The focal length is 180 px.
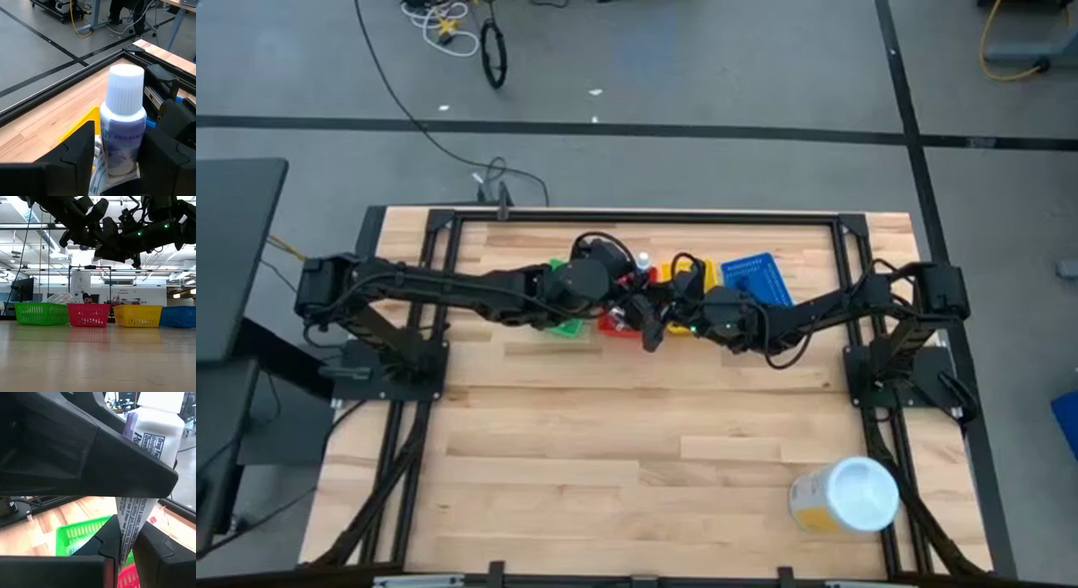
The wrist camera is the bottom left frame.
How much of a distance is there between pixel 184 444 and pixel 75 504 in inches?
160.00

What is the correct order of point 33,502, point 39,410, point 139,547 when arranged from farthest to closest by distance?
point 33,502 > point 139,547 > point 39,410

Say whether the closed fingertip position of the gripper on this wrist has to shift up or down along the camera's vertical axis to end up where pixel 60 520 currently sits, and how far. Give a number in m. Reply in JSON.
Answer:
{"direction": "down", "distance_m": 0.060}

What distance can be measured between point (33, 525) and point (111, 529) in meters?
0.419

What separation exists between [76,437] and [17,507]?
48.4 cm

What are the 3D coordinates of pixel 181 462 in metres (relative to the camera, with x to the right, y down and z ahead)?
(1.474, -0.495, 3.000)

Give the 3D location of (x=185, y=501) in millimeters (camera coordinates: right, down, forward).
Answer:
(981, 125, 1905)

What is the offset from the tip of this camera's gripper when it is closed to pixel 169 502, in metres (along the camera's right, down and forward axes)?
(0.164, 0.012, 0.334)

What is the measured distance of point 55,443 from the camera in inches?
2.67

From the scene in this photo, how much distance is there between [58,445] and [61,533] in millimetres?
288

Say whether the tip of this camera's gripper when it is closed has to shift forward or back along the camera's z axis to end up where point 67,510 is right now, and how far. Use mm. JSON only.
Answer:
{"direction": "forward", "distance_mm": 396}

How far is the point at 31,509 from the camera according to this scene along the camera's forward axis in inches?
19.52

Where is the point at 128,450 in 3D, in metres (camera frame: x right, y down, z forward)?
(0.011, -0.015, 0.065)

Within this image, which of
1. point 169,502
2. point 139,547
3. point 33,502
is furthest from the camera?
point 33,502

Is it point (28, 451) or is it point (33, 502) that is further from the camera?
point (33, 502)

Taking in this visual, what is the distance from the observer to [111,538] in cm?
7.2

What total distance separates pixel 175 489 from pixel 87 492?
2.327 metres

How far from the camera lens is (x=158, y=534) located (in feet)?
0.247

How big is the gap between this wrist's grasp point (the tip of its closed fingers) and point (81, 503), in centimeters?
42.2

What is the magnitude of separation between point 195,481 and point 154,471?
2.576 meters

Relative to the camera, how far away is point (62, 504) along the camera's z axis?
21.03 inches

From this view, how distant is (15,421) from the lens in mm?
68

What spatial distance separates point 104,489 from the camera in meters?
0.072

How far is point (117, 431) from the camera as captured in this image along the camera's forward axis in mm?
102

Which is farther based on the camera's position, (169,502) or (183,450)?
(183,450)

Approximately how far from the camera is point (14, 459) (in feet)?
0.238
